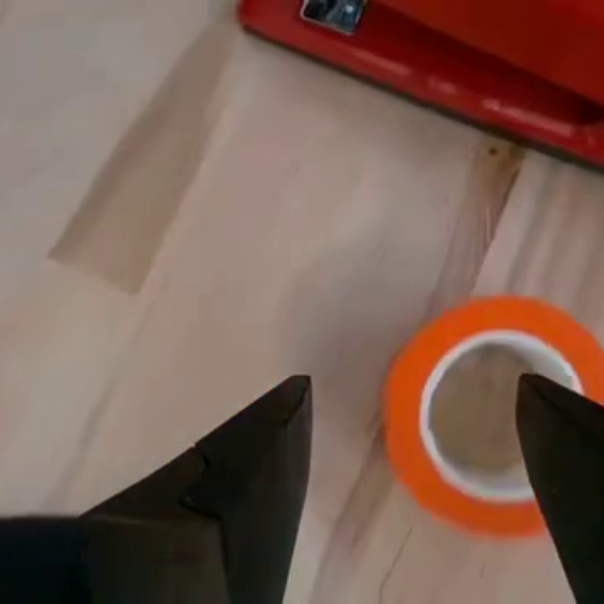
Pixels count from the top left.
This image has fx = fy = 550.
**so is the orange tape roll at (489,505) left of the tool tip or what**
No

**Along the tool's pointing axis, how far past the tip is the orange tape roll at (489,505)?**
0.5 inches

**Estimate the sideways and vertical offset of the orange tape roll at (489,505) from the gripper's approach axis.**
Right: 0.7 inches, down: 1.5 inches

